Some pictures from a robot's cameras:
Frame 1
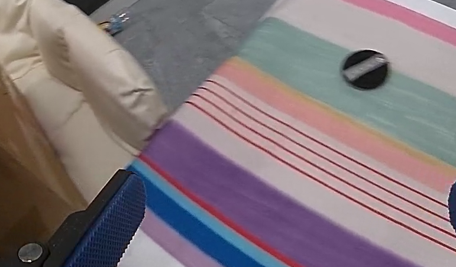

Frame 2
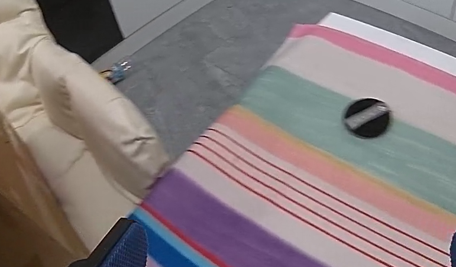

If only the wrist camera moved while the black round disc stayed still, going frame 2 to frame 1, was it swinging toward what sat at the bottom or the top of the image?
the bottom
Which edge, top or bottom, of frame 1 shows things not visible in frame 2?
bottom
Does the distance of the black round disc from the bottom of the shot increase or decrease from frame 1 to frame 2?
decrease
